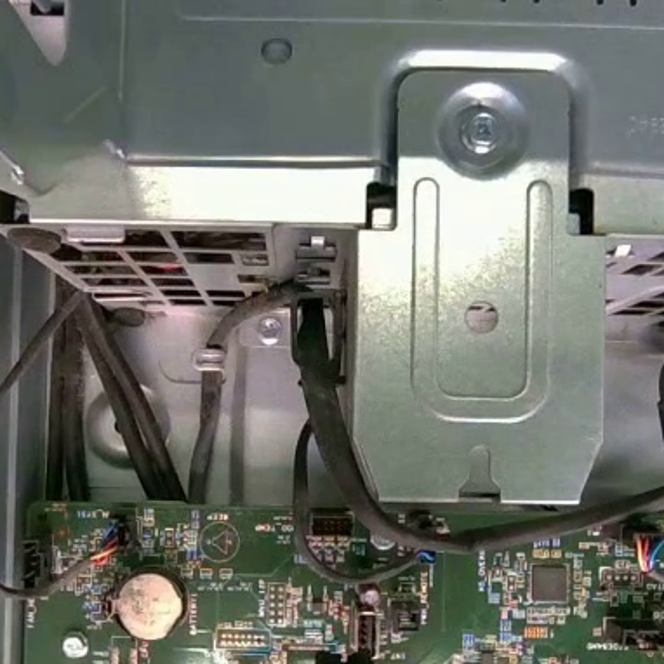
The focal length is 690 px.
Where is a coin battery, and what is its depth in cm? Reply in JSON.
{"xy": [150, 602], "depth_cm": 20.9}
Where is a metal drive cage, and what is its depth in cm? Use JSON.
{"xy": [489, 261], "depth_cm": 13.4}
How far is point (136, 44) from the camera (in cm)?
13.3
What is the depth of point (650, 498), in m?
0.203
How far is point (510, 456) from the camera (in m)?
0.134
